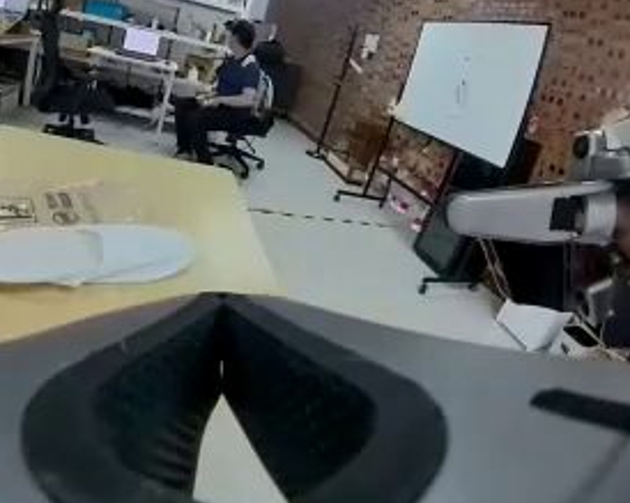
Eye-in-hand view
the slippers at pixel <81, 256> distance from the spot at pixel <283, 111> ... 233 in
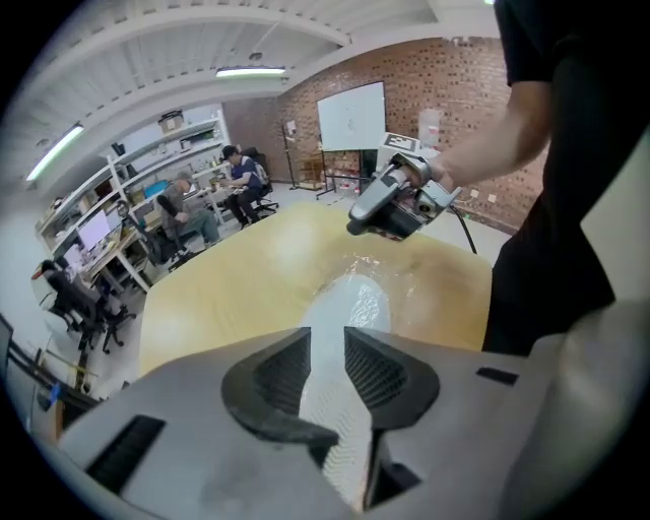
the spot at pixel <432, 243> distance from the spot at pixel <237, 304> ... 16 in
